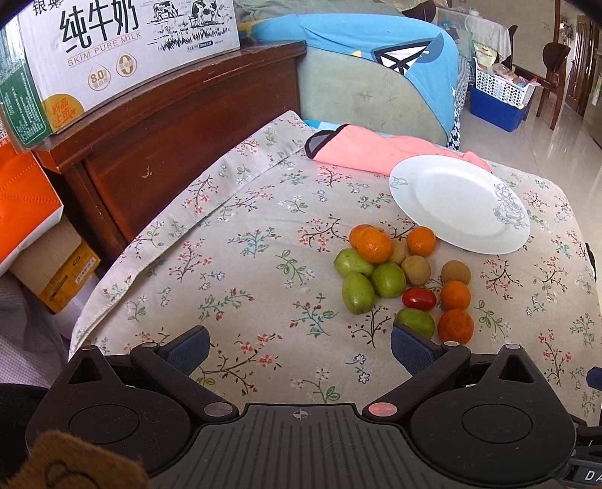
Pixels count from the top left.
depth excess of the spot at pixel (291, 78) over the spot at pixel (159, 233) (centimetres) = 18
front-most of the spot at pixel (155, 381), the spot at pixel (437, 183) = spot at pixel (155, 381)
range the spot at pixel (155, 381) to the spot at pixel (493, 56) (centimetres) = 195
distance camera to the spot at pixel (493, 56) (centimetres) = 102
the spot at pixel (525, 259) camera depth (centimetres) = 26
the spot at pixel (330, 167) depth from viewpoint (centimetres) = 40
